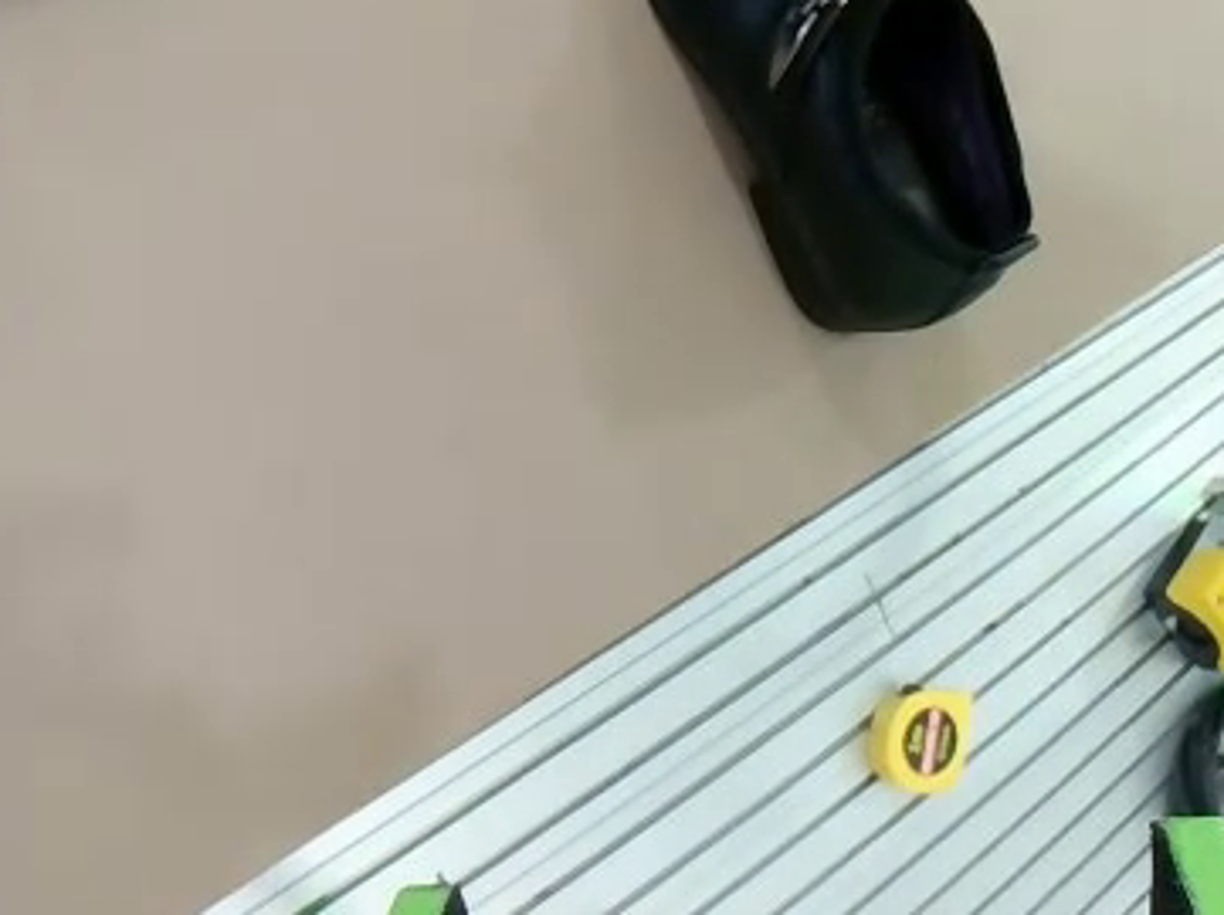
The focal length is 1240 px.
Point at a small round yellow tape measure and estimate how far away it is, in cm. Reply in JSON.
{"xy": [923, 726], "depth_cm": 69.4}
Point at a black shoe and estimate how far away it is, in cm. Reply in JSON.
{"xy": [818, 22], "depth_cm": 41.5}
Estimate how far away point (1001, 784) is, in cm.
75.3
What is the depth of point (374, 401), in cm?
40.8
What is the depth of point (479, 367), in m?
0.429
